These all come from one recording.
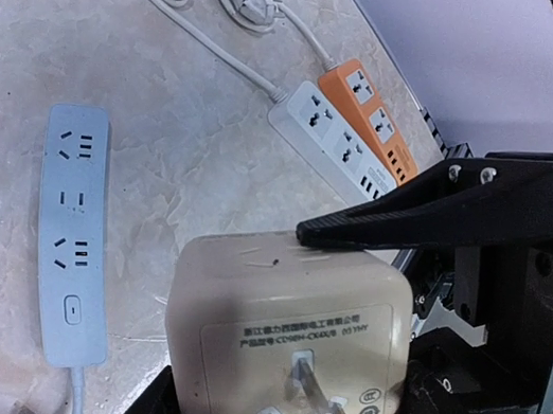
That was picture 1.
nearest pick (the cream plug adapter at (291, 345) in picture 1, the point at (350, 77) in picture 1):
cream plug adapter at (291, 345) in picture 1
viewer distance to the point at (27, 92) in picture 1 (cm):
22
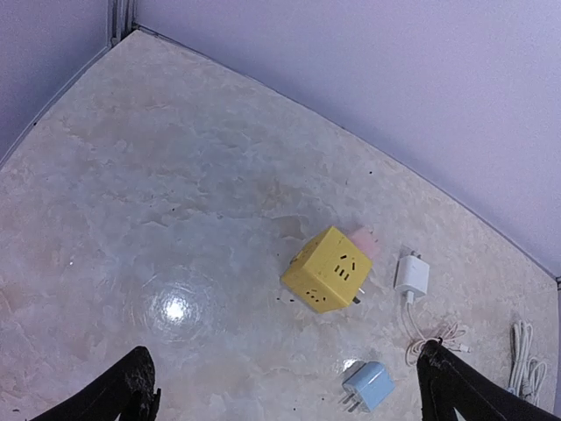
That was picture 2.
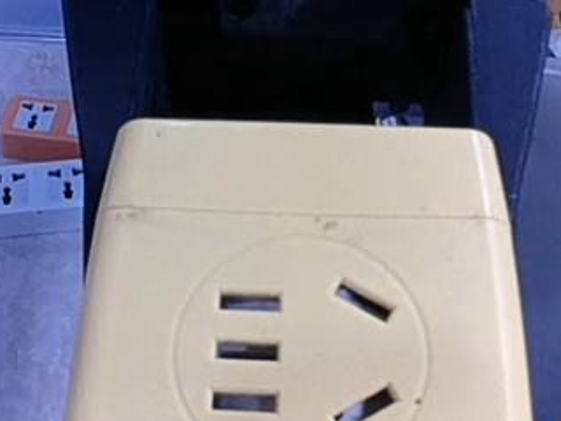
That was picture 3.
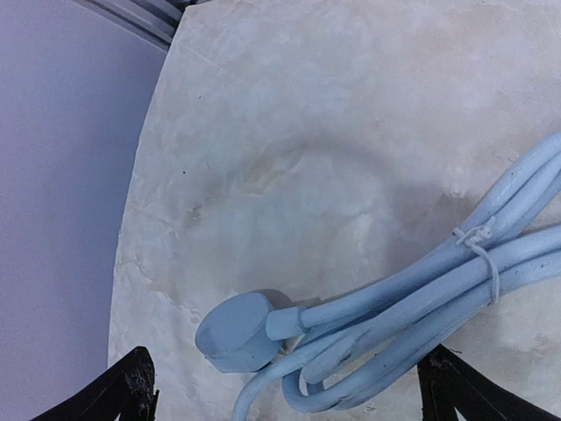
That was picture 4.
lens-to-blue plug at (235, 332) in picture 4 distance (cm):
12
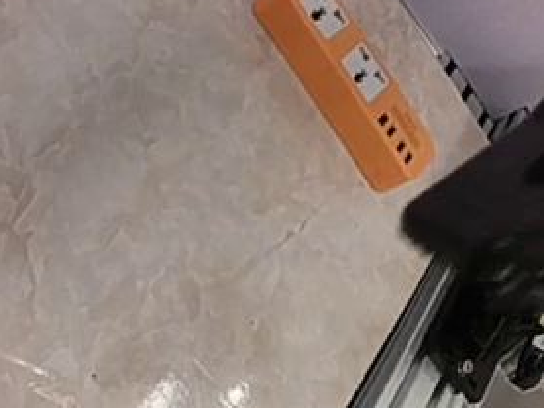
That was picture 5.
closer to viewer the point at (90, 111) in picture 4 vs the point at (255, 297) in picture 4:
point at (255, 297) in picture 4
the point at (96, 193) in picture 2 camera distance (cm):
28
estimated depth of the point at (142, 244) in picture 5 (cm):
35
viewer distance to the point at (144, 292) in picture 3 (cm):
8
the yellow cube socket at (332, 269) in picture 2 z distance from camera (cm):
28
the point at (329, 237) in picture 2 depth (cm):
29
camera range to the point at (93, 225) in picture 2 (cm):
27
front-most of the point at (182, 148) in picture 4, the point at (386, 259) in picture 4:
point at (386, 259) in picture 4
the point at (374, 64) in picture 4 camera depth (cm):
13
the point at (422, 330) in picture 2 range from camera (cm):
36
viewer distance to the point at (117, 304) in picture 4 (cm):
21
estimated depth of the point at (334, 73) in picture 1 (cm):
37
